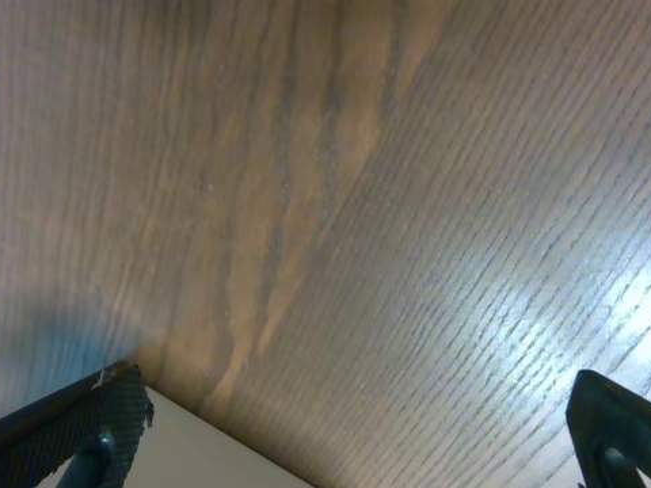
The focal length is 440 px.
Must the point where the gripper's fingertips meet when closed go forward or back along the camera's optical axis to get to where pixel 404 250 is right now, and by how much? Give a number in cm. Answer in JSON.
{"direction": "forward", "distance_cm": 10.5}

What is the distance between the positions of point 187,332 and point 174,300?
0.068 feet

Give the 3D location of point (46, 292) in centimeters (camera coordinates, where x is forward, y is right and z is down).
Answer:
(27.5, -16.8, 2.9)

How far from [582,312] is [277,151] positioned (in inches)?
6.03

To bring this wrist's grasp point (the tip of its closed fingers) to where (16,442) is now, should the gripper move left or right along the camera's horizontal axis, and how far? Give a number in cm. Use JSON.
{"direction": "left", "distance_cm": 5.1}

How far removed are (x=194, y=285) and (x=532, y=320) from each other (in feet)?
0.56

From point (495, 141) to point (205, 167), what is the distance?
13.2cm

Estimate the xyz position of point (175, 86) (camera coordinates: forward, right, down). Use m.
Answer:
(0.204, -0.068, -0.072)

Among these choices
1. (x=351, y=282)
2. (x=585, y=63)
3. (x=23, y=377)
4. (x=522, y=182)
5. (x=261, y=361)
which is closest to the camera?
(x=585, y=63)

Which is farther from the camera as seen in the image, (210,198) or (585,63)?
(210,198)

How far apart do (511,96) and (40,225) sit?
255 mm

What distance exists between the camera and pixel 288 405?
252 mm

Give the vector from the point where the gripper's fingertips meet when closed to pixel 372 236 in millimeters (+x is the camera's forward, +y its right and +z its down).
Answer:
(107, 16, -38)

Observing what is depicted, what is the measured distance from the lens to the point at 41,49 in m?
0.22

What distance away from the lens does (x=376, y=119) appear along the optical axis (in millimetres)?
183

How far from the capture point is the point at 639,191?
0.16m

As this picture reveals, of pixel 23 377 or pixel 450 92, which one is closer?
pixel 450 92

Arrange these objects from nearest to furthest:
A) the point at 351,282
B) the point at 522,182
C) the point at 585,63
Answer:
1. the point at 585,63
2. the point at 522,182
3. the point at 351,282

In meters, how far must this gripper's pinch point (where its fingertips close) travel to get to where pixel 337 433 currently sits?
0.17

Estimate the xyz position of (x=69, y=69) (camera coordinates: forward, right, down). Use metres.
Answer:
(0.217, -0.122, -0.084)

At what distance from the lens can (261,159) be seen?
0.20 meters

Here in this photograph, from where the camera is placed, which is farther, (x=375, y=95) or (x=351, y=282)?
(x=351, y=282)

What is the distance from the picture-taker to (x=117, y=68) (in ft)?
0.69

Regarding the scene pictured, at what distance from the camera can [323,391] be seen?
24.1cm

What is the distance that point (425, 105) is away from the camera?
176 millimetres

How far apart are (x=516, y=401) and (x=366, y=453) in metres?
0.09

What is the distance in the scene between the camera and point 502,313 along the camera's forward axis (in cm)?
19.7
